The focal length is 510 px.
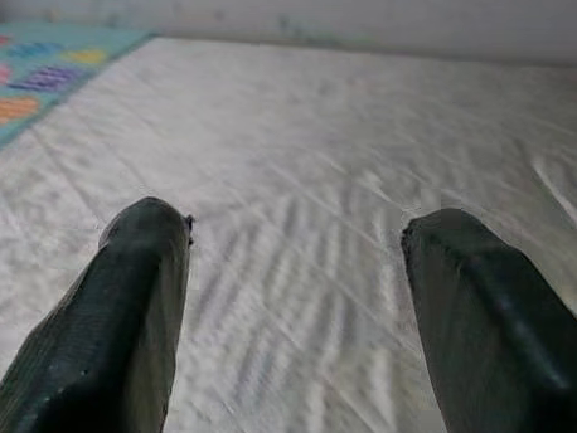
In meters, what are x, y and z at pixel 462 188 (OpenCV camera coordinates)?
(0.268, -0.044, 0.798)

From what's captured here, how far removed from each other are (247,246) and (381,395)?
0.254 m

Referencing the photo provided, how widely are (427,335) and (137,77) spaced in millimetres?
1145

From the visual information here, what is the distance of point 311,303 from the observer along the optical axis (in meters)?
0.574

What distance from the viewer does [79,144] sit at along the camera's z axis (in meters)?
0.861

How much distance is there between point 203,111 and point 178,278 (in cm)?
93.6

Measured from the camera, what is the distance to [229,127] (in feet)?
3.047

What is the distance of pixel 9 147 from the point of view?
84.6 centimetres

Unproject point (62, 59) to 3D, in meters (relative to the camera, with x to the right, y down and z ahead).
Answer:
(-0.542, -0.376, 1.184)

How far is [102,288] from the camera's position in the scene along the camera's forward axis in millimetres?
65

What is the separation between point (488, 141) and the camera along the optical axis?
930 millimetres

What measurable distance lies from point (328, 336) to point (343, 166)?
361 millimetres

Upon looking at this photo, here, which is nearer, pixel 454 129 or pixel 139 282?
pixel 139 282

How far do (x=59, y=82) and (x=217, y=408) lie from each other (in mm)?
884

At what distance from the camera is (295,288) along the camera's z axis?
593 millimetres

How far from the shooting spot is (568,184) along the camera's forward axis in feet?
2.705

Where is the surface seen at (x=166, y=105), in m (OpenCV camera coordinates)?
(-0.243, -0.223, 1.004)

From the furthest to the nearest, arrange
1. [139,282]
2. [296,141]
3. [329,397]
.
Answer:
[296,141]
[329,397]
[139,282]

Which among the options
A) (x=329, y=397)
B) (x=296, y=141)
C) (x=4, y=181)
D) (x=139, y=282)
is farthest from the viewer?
(x=296, y=141)

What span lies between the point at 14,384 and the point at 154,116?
37.48 inches

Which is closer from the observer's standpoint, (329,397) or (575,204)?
(329,397)

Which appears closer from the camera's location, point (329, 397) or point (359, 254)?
point (329, 397)

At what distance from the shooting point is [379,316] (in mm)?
564
